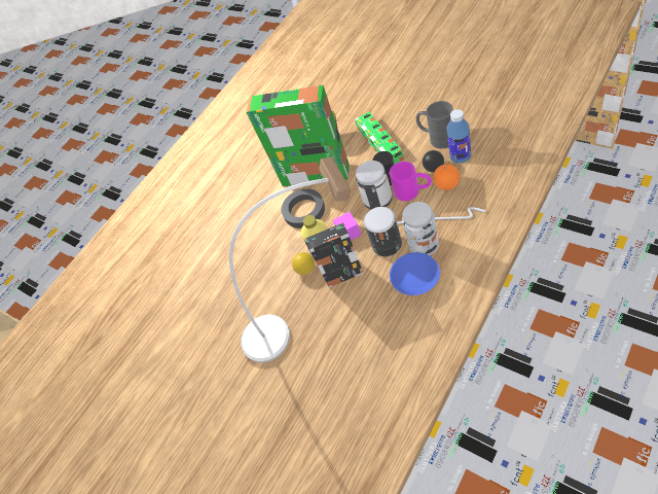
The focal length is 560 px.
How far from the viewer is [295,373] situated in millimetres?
1236

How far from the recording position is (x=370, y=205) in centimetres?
141.5

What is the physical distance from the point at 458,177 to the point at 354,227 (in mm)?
286

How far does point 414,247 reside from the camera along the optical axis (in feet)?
4.24

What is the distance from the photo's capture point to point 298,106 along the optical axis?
131.4 cm

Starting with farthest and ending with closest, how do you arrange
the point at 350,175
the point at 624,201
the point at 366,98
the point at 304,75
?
the point at 624,201
the point at 304,75
the point at 366,98
the point at 350,175

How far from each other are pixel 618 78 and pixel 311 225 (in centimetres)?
126.1

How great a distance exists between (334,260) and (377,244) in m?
0.12

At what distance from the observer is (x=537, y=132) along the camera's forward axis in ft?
4.74

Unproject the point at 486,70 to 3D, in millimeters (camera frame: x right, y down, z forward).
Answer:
(460, -513, 1620)

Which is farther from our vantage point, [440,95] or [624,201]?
[624,201]

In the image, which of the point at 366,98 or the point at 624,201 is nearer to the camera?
the point at 366,98

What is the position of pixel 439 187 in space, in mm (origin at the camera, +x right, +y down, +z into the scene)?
(277, -148, 1394)

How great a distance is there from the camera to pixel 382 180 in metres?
1.36

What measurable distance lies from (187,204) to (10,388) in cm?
65.9

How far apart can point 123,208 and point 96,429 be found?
67.6 centimetres

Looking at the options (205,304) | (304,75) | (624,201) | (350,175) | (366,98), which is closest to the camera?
(205,304)

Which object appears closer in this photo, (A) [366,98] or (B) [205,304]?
(B) [205,304]

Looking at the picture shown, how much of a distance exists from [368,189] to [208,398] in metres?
0.62

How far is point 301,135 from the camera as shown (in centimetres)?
139.2

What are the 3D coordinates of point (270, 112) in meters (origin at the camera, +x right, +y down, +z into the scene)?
(-0.140, -0.323, 1.337)

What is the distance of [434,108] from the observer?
4.795 feet

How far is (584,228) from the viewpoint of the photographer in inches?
76.53
